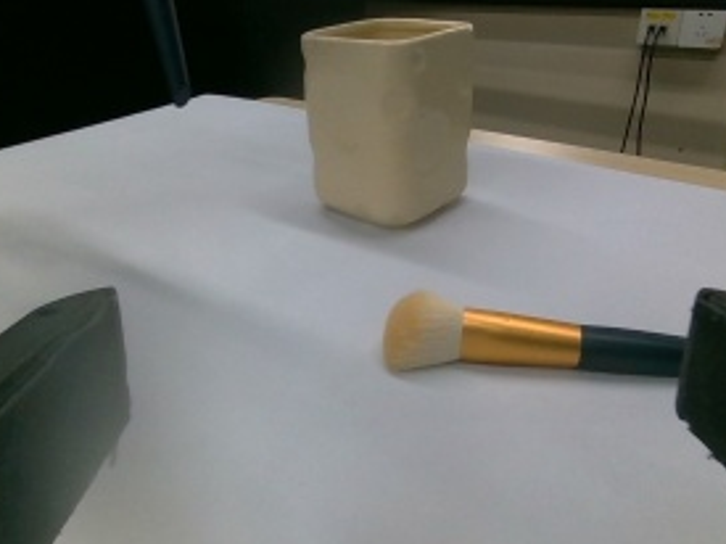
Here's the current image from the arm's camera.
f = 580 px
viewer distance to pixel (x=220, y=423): 216 mm
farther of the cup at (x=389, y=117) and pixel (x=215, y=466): The cup at (x=389, y=117)
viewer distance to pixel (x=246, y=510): 182 mm
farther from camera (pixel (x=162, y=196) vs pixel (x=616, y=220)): Pixel (x=162, y=196)
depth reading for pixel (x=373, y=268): 310 mm
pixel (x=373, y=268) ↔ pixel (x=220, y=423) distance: 126 mm
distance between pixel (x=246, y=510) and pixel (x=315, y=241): 186 mm
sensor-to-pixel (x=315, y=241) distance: 342 mm
